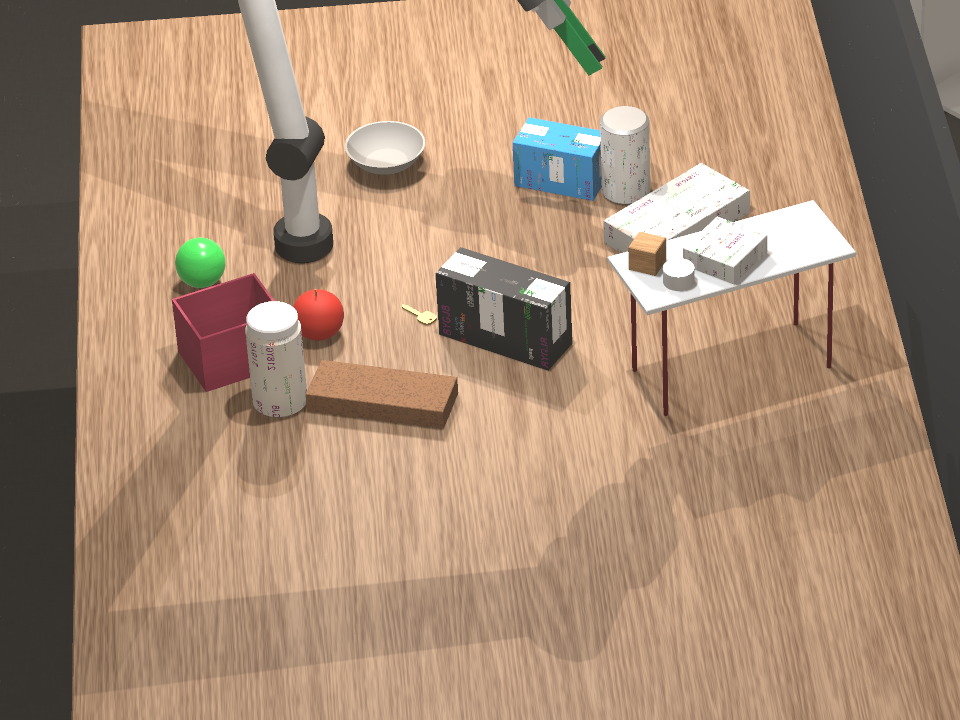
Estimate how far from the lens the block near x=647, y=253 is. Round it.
Approx. 4.6 m.
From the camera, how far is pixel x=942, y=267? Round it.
Approx. 4.4 m.
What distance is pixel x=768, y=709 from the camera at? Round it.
Approx. 4.2 m.
